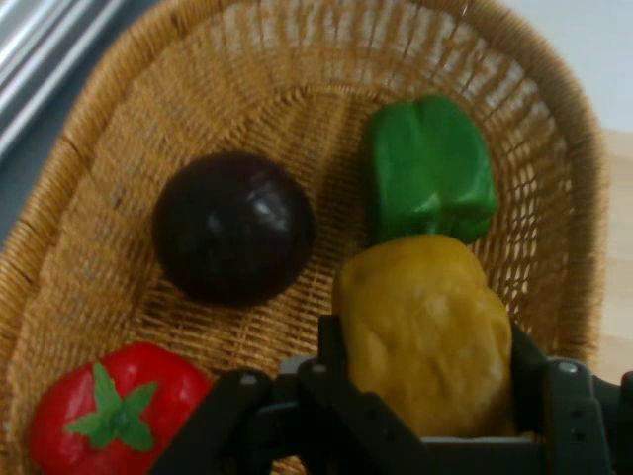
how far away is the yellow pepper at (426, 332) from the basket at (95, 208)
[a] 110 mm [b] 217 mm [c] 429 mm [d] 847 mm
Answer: [b] 217 mm
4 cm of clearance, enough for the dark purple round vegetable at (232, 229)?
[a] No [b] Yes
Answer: [a] No
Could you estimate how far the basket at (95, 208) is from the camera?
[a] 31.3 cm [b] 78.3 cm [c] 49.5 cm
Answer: [a] 31.3 cm
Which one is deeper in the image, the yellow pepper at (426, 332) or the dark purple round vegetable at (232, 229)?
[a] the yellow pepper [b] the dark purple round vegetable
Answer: [b] the dark purple round vegetable
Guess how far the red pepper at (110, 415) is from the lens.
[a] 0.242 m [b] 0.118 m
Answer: [a] 0.242 m
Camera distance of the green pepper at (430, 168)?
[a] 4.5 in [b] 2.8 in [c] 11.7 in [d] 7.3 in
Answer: [c] 11.7 in
